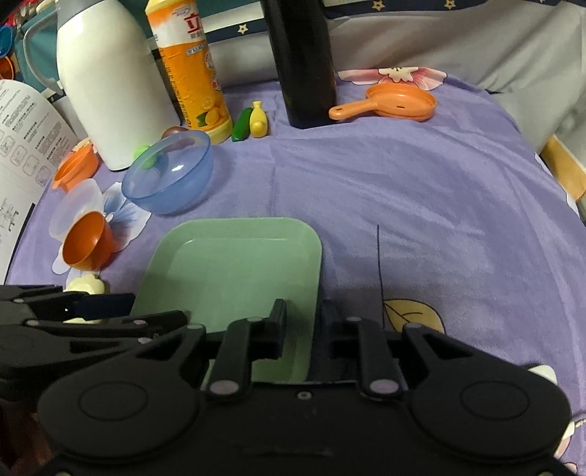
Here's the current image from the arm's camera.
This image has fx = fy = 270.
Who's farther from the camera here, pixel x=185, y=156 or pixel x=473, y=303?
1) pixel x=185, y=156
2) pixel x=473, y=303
1
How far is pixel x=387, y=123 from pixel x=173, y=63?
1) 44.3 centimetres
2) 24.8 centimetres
2
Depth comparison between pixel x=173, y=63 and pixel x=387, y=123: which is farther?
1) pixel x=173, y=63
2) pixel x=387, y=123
2
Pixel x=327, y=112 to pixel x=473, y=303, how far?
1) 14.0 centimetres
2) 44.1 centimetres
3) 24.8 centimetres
3
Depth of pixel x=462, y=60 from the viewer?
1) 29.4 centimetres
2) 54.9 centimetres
1
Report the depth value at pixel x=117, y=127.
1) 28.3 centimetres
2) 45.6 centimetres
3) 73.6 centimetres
1
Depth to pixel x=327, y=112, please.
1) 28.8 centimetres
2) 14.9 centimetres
1
